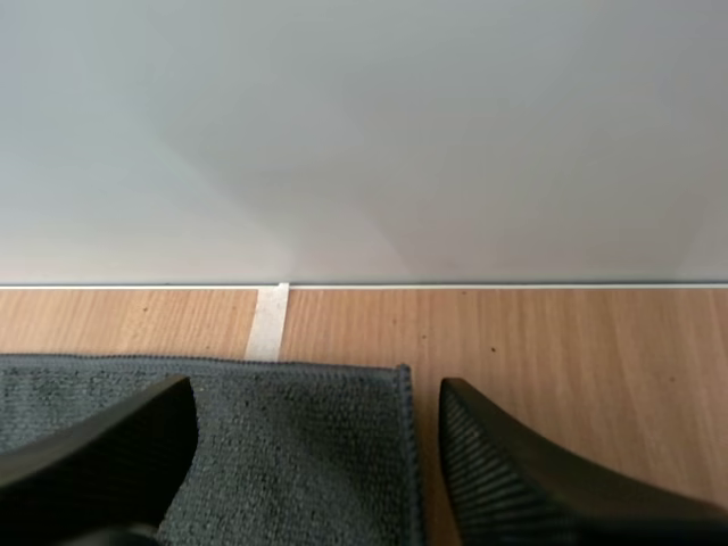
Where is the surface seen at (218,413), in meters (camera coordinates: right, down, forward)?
(-0.046, 0.042, 0.136)

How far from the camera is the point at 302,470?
0.410 feet

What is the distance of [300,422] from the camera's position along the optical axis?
0.428 feet

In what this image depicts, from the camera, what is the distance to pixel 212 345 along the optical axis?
0.14 metres

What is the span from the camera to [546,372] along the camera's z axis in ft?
0.40

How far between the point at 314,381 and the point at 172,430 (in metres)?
0.04

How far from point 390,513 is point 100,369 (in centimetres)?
10.9

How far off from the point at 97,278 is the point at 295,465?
105 millimetres

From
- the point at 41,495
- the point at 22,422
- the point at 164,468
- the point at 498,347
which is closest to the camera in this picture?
the point at 41,495

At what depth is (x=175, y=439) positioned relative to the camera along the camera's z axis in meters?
0.10

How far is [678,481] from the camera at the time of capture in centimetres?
10.4

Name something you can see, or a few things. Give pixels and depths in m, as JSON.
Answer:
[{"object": "white tape strip", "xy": [271, 322], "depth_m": 0.144}]

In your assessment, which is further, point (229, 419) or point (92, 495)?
point (229, 419)

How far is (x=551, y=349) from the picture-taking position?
12.4cm

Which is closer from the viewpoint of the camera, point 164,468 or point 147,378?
point 164,468

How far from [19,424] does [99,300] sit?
48mm

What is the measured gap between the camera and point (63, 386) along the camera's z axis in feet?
0.50

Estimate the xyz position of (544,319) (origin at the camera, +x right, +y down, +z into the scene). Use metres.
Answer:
(0.051, 0.012, 0.127)
